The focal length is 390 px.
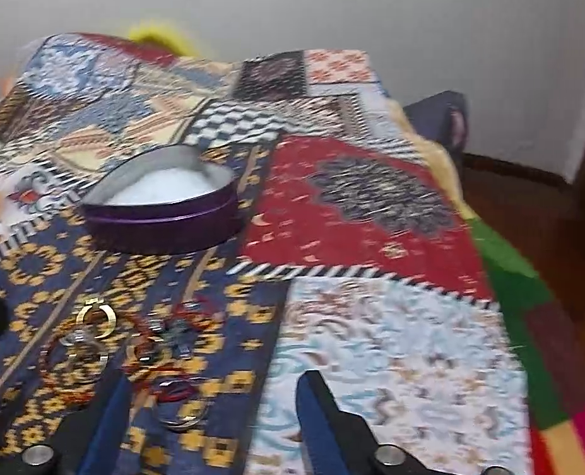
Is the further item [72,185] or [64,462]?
[72,185]

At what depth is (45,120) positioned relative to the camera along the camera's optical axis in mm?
499

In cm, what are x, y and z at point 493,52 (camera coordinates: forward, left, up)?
(137.5, -89.7, 79.7)

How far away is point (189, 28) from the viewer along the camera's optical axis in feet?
4.244

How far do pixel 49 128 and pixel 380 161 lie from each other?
0.375 m

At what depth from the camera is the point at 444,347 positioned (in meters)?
0.168

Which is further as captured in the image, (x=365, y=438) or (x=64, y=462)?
(x=365, y=438)

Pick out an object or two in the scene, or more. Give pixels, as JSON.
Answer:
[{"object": "silver ring", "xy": [185, 414]}]

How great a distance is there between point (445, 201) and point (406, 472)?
266 mm

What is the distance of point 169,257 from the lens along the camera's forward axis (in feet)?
0.745

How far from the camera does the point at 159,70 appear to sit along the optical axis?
64.2cm

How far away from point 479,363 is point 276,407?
98 mm

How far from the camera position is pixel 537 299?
22.5 cm

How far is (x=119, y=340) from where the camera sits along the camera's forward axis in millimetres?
170

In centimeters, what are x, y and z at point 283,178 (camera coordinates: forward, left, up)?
(30.2, 0.7, 4.5)

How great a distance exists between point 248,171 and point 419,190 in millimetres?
139

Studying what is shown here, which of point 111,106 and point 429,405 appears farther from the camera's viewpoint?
point 111,106

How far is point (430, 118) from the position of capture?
1.353 m
